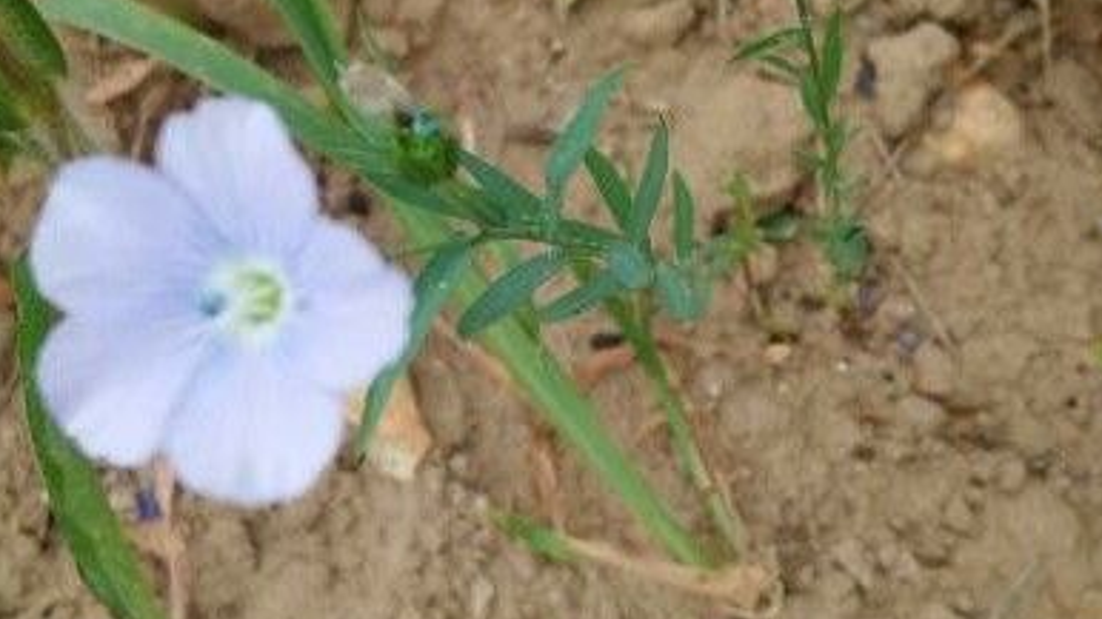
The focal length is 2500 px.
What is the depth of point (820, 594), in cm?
21.1
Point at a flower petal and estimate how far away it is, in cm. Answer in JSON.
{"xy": [118, 241], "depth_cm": 16.3}
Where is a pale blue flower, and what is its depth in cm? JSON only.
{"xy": [209, 306], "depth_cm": 16.8}
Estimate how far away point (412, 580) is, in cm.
21.1
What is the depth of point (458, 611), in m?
0.210
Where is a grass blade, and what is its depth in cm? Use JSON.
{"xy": [92, 509], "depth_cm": 18.7}
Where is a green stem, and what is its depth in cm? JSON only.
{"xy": [569, 412], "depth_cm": 19.5}
